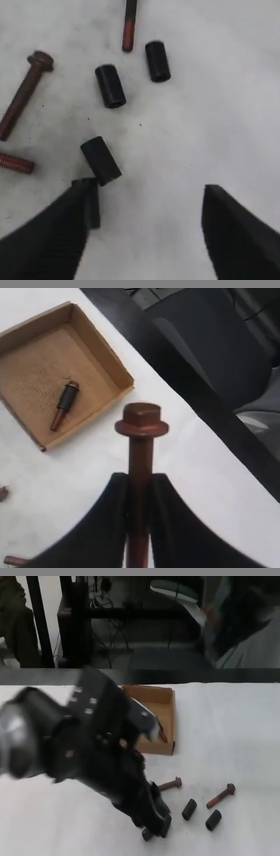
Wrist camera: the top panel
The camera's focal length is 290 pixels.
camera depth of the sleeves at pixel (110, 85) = 227 millimeters
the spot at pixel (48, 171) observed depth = 211 millimeters
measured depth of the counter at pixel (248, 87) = 279 millimeters
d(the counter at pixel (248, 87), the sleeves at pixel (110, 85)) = 140 millimeters
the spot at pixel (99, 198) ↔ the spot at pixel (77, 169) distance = 27 millimeters
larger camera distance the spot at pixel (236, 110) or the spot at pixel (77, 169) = the spot at pixel (236, 110)
